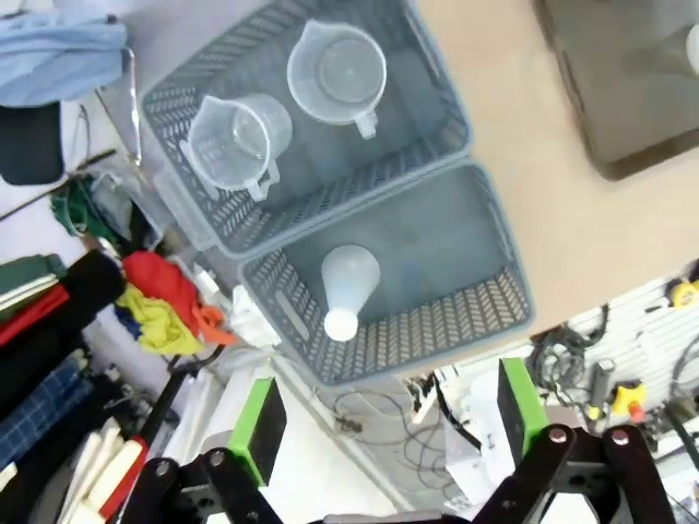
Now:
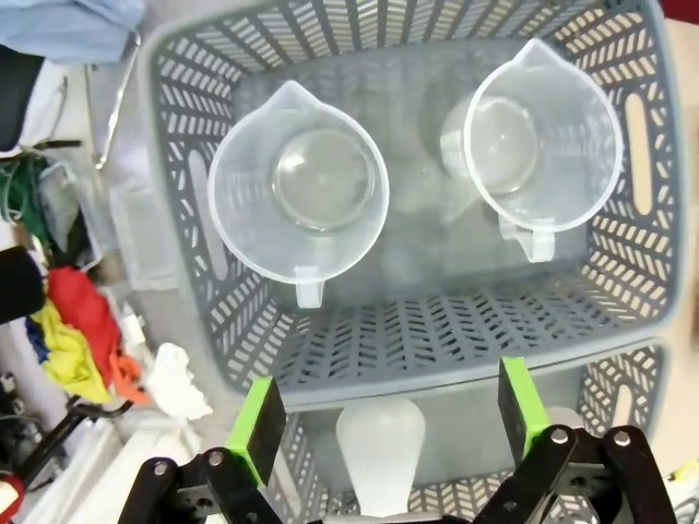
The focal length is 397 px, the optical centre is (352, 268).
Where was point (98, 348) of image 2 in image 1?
[181, 307]
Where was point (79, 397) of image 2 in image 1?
[177, 358]
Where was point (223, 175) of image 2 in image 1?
[196, 147]
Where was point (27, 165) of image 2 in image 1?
[77, 185]
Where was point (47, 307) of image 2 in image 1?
[129, 289]
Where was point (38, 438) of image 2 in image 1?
[150, 410]
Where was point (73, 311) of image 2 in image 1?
[152, 285]
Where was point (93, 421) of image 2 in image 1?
[194, 377]
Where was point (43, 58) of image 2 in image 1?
[58, 102]
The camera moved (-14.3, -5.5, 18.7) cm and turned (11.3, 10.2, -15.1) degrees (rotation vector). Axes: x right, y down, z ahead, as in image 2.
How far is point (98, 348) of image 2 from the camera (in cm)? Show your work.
Same point in image 1: (181, 307)
Lens distortion: too large to triangulate
Depth ≈ 112.6 cm
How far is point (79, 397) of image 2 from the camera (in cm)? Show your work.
Same point in image 1: (177, 358)
Lens distortion: too large to triangulate
Depth ≈ 137.0 cm
